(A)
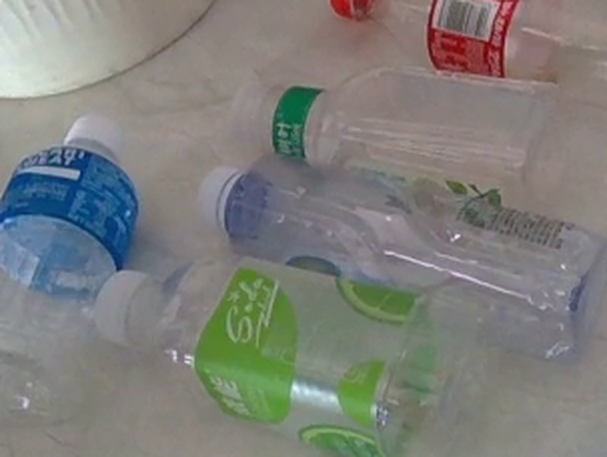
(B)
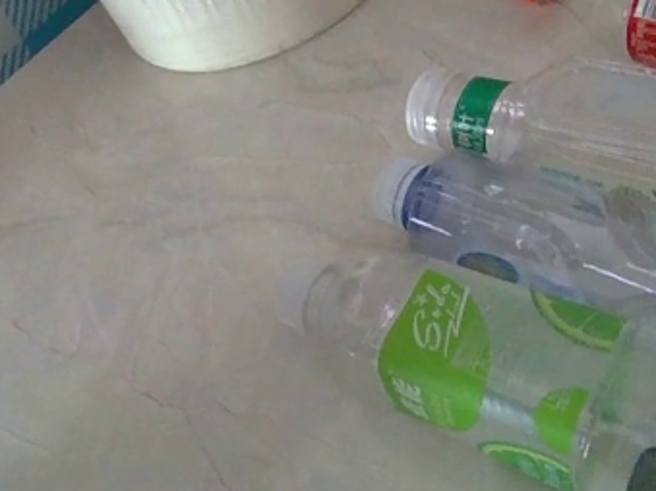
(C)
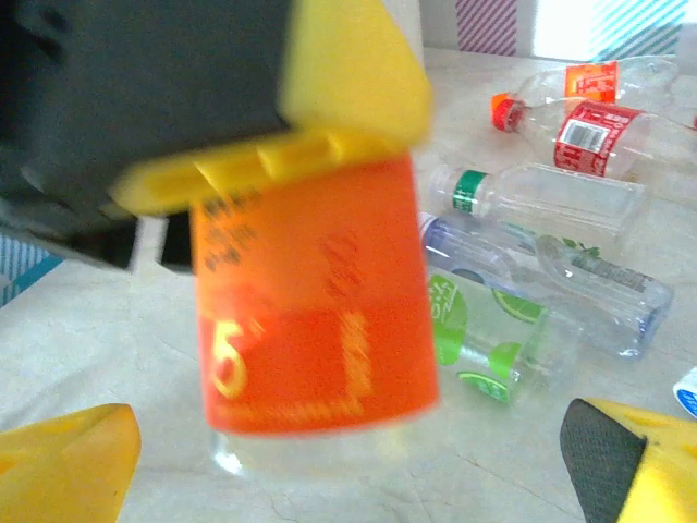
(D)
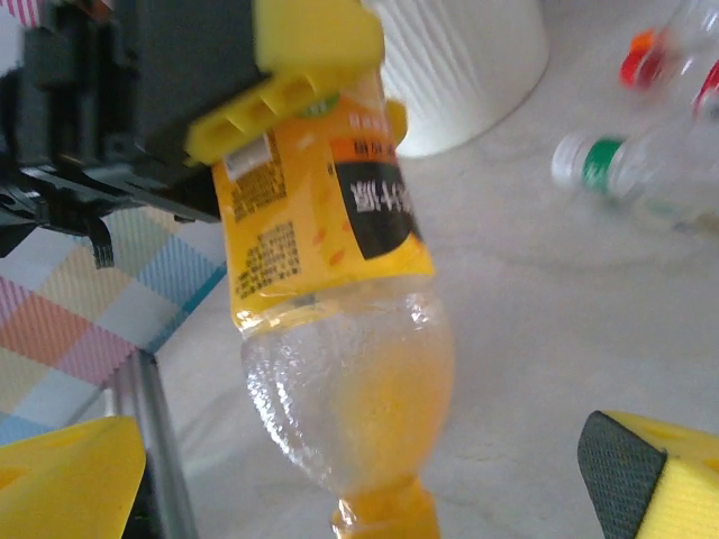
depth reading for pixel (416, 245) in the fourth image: 13 cm
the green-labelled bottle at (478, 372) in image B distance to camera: 27 cm
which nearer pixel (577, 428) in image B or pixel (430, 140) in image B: pixel (577, 428) in image B
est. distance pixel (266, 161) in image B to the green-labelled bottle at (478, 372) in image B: 22 cm
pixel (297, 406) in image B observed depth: 35 cm
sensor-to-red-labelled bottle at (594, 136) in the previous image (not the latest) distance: 34 cm
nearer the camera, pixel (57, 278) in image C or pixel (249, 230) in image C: pixel (249, 230) in image C
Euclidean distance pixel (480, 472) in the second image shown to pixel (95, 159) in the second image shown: 33 cm
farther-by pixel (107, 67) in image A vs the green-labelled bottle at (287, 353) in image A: 24 cm
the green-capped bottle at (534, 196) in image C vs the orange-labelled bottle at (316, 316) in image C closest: the orange-labelled bottle
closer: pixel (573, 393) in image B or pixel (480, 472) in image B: pixel (573, 393) in image B
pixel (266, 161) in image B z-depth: 45 cm
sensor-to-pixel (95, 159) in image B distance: 50 cm
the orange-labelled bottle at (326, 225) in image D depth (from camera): 12 cm
